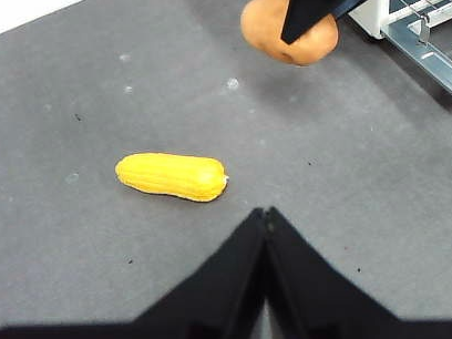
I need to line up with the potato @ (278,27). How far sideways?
13 millimetres to the right.
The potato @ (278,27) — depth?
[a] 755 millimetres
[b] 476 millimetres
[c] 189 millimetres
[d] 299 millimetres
[b] 476 millimetres
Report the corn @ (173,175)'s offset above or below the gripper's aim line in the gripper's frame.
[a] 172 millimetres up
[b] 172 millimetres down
[b] 172 millimetres down
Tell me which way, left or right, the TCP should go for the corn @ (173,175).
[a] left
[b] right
[a] left
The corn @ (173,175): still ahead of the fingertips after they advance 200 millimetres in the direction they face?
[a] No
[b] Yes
[b] Yes
